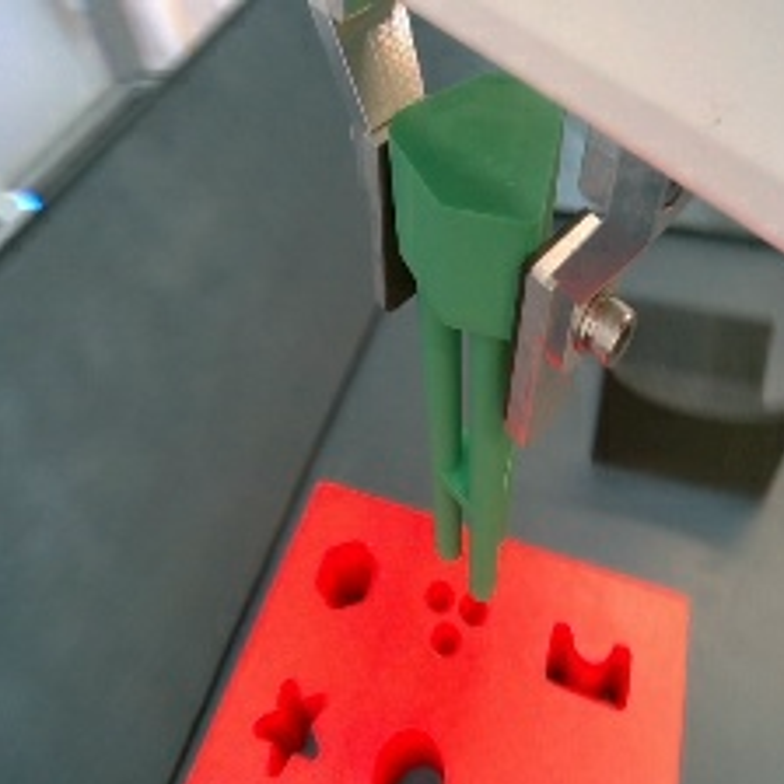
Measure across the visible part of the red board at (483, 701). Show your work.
True size ≈ 23.7 cm
Opposite edges: (230, 690), (681, 711)
Size in the image = √((681 - 230)² + (711 - 690)²) = 451 px
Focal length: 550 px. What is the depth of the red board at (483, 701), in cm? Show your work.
Depth = focal length × true size / size in the image = 550 × 23.7 / 451 = 28.9 cm
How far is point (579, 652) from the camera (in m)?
0.29
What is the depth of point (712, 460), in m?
0.37
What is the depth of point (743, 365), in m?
0.42
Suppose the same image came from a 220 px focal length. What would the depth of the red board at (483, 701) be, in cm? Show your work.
Depth = focal length × true size / size in the image = 220 × 23.7 / 451 = 11.6 cm
